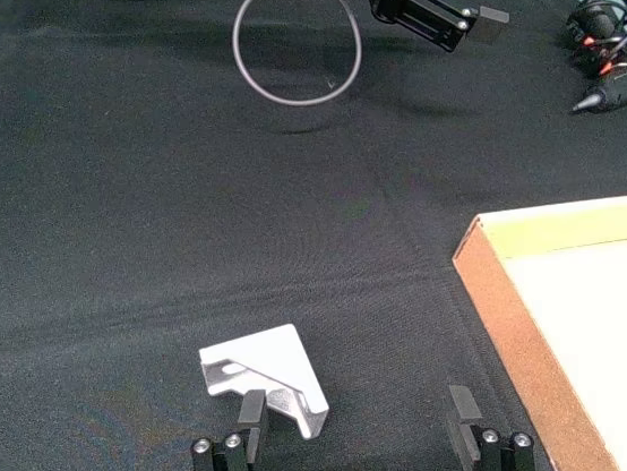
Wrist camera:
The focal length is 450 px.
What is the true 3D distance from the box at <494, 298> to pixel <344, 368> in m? 0.084 m.
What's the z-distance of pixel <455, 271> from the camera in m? 0.255 m.
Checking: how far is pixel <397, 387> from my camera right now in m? 0.208 m.
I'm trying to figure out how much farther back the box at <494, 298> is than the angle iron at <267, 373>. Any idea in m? 0.051 m.
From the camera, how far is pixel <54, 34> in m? 0.356 m.
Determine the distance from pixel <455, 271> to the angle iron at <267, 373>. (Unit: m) 0.134 m.
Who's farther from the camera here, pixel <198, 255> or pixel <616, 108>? Pixel <616, 108>.
